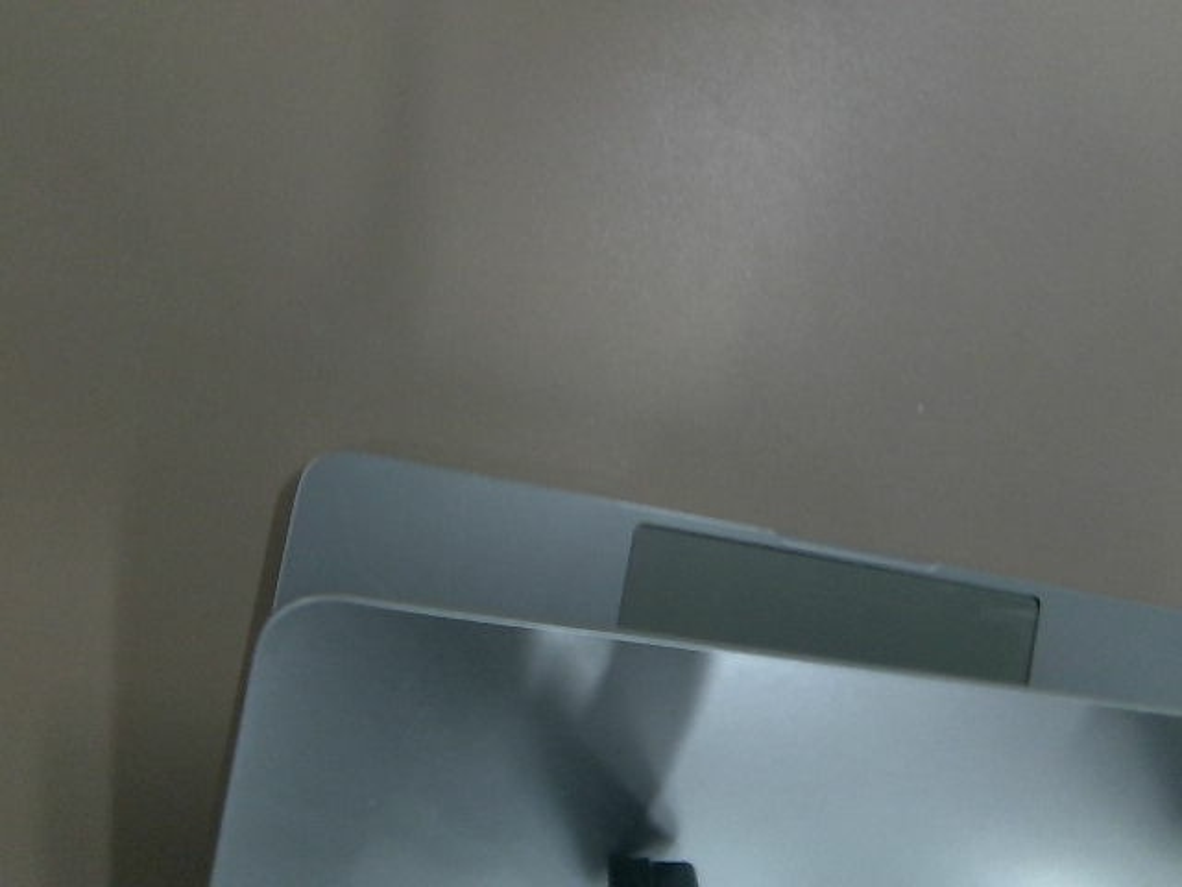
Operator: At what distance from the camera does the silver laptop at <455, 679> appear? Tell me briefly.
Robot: Approximately 17.5 centimeters.
